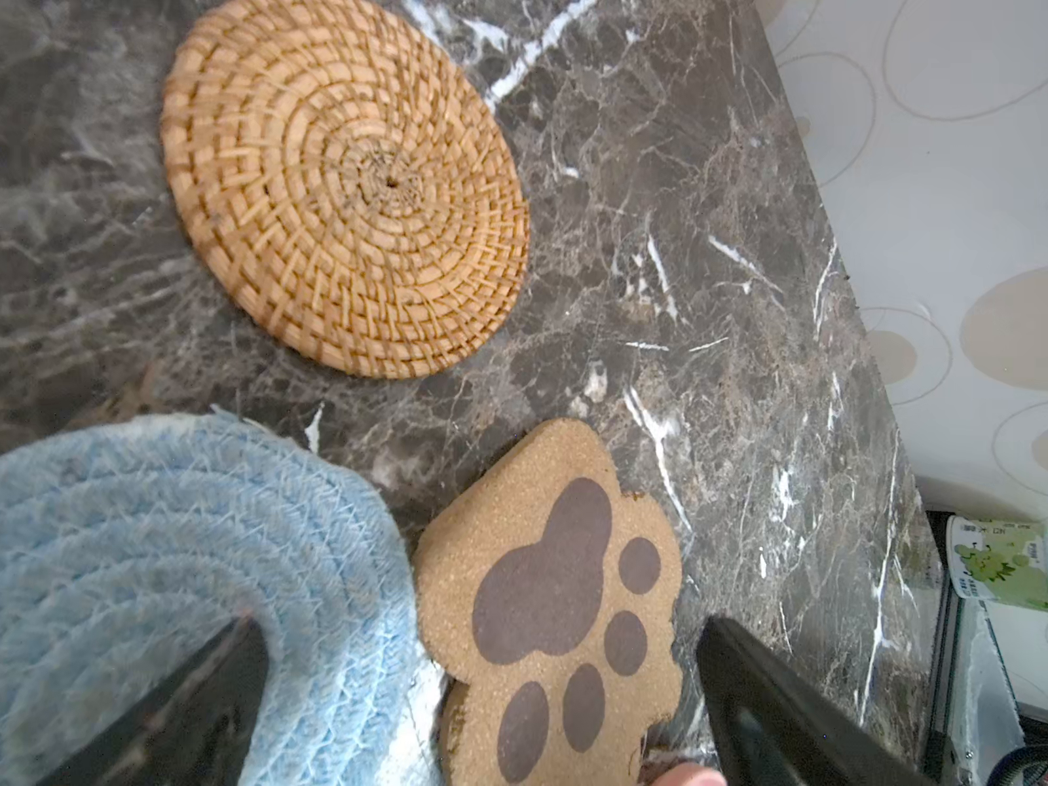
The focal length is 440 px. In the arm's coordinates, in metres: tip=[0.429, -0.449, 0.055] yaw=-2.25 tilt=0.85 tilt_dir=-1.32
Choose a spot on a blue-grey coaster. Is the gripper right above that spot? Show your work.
Blue-grey coaster: at (132, 543)
Spot straight below the gripper: (422, 608)
Gap right in the picture: about -0.065 m
Gap up in the picture: about 0.021 m
Picture right, in the arm's axes = (cos(yaw), sin(yaw)) = (cos(-2.25), sin(-2.25)) = (-0.628, -0.778)
Picture up, in the arm's axes = (-sin(yaw), cos(yaw)) = (0.778, -0.628)
Move = gap right * picture right + gap up * picture up = -0.065 * (-0.628, -0.778) + 0.021 * (0.778, -0.628) = (0.057, 0.037) m
Target = tip + move = (0.429, -0.449) + (0.057, 0.037) = (0.486, -0.412) m
Length of the move = sqrt(0.057^2 + 0.037^2) = 0.068 m
Lined up (within 0.02 m)? 0.068 >= 0.02, so no
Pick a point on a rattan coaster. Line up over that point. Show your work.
Rattan coaster: at (344, 183)
Spot straight below the gripper: (422, 608)
Gap right in the picture: about -0.028 m
Gap up in the picture: about 0.109 m
Picture right, in the arm's axes = (cos(yaw), sin(yaw)) = (cos(-2.25), sin(-2.25)) = (-0.628, -0.778)
Picture up, in the arm's axes = (-sin(yaw), cos(yaw)) = (0.778, -0.628)
Move = gap right * picture right + gap up * picture up = -0.028 * (-0.628, -0.778) + 0.109 * (0.778, -0.628) = (0.102, -0.047) m
Target = tip + move = (0.429, -0.449) + (0.102, -0.047) = (0.531, -0.496) m
Length of the move = sqrt(0.102^2 + (-0.047)^2) = 0.112 m
Lined up to begin with (within 0.02 m)? 0.112 >= 0.02, so no
